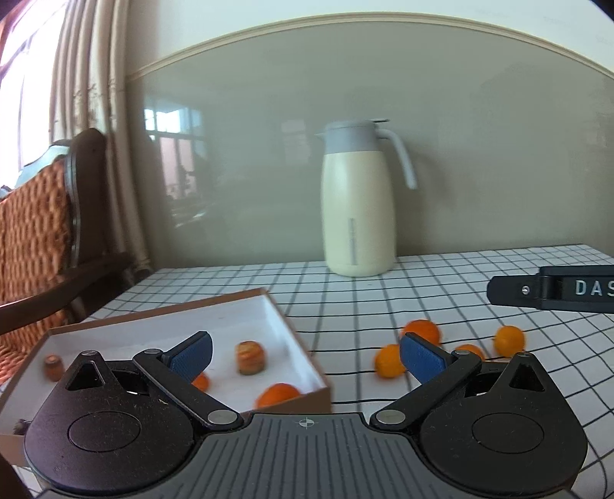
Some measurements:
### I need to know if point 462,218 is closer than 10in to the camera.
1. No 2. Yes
1. No

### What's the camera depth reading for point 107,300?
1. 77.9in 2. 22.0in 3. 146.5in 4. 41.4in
2. 22.0in

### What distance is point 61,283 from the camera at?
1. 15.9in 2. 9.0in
1. 15.9in

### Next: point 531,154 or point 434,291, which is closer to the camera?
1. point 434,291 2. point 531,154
1. point 434,291

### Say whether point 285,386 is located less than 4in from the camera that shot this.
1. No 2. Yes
1. No

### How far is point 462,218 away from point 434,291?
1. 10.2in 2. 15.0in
1. 10.2in

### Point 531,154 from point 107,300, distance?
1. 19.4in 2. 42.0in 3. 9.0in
2. 42.0in

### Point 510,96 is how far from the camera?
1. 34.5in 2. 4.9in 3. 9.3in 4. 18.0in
4. 18.0in

